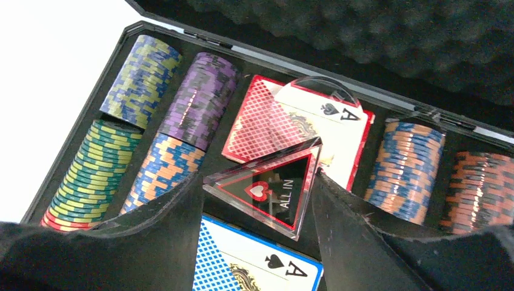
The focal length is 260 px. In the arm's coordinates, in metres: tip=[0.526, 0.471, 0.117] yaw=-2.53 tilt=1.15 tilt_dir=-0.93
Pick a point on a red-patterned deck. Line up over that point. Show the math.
Red-patterned deck: pixel (254, 116)
Going straight down, the gripper lands at: (258, 176)
Gap right in the image ≈ -0.005 m
Gap up in the image ≈ 0.047 m
Image right, in the arm's axes = (cos(yaw), sin(yaw)) = (cos(-2.53), sin(-2.53)) = (-0.819, -0.574)
Image up, in the arm's axes = (-sin(yaw), cos(yaw)) = (0.574, -0.819)
Move = gap right × image right + gap up × image up = -0.005 × (-0.819, -0.574) + 0.047 × (0.574, -0.819) = (0.031, -0.036) m
New position = tip + move = (0.526, 0.471) + (0.031, -0.036) = (0.557, 0.435) m
Distance to move = √(0.031² + (-0.036)²) = 0.048 m
Lined up before moving (within 0.02 m)? 0.048 ≥ 0.02, so no
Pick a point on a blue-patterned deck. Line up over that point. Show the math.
Blue-patterned deck: pixel (242, 267)
Going straight down, the gripper lands at: (258, 176)
Gap right in the image ≈ -0.012 m
Gap up in the image ≈ -0.054 m
Image right, in the arm's axes = (cos(yaw), sin(yaw)) = (cos(-2.53), sin(-2.53)) = (-0.819, -0.574)
Image up, in the arm's axes = (-sin(yaw), cos(yaw)) = (0.574, -0.819)
Move = gap right × image right + gap up × image up = -0.012 × (-0.819, -0.574) + (-0.054) × (0.574, -0.819) = (-0.021, 0.051) m
New position = tip + move = (0.526, 0.471) + (-0.021, 0.051) = (0.505, 0.522) m
Distance to move = √((-0.021)² + 0.051²) = 0.055 m
Lined up before moving (within 0.02 m)? 0.055 ≥ 0.02, so no
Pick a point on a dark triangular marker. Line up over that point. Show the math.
Dark triangular marker: pixel (275, 191)
Going straight down, the gripper lands at: (258, 176)
Gap right in the image ≈ 0.010 m
Gap up in the image ≈ -0.010 m
Image right, in the arm's axes = (cos(yaw), sin(yaw)) = (cos(-2.53), sin(-2.53)) = (-0.819, -0.574)
Image up, in the arm's axes = (-sin(yaw), cos(yaw)) = (0.574, -0.819)
Move = gap right × image right + gap up × image up = 0.010 × (-0.819, -0.574) + (-0.010) × (0.574, -0.819) = (-0.014, 0.002) m
New position = tip + move = (0.526, 0.471) + (-0.014, 0.002) = (0.512, 0.473) m
Distance to move = √((-0.014)² + 0.002²) = 0.014 m
Lined up before moving (within 0.02 m)? 0.014 < 0.02, so yes
